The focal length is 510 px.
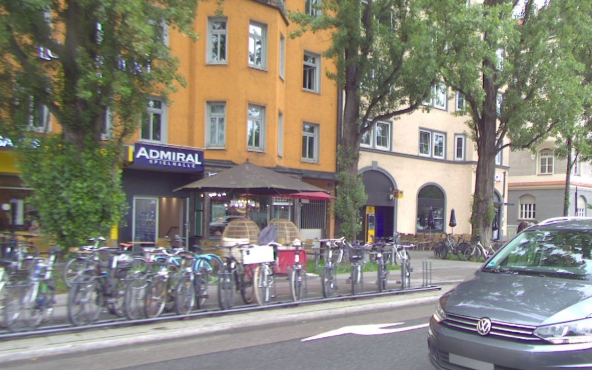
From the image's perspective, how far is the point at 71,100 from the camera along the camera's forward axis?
12016mm

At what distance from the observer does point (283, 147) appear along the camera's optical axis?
77.8 feet

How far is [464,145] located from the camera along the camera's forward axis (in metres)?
31.0

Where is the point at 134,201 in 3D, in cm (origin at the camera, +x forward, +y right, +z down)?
(2013, -614, 62)

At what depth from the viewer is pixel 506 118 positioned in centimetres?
2005

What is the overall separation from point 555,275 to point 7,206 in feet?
58.7

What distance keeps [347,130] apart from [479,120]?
7.85 metres

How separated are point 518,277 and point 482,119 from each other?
709 inches

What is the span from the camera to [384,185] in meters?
27.7

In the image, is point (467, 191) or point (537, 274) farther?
point (467, 191)

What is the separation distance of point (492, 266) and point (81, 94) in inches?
326

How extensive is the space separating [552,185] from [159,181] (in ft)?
109

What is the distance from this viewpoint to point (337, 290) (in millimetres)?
9704

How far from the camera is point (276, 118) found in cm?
2204

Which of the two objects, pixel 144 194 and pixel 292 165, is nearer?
pixel 144 194

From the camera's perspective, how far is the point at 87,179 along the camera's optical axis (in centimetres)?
1174

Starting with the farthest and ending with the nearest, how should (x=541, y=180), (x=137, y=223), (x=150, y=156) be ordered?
(x=541, y=180) → (x=137, y=223) → (x=150, y=156)

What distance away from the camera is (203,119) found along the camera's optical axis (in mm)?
21153

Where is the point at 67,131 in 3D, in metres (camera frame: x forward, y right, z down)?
(11.89, -5.03, -1.11)

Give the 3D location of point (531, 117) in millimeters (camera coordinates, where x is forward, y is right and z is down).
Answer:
(18039, 8606, -2387)

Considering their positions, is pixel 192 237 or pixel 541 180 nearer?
pixel 192 237

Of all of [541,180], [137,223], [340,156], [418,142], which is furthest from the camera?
[541,180]

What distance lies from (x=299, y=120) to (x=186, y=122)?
5.60 meters
